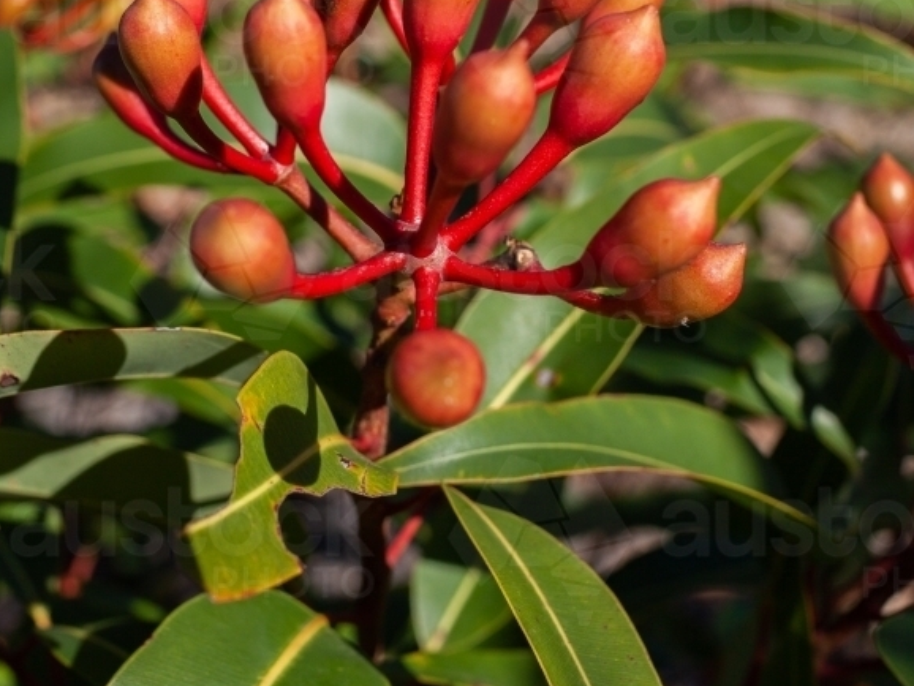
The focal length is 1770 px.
Query: Planning a pinch grasp on the red stem seen at (419, 138): how wide is it?
Result: 3 mm
Query: Is the seed pod seen at (287, 56) or the green leaf seen at (596, 446) the nearer one?
Options: the seed pod | the green leaf
Result: the seed pod
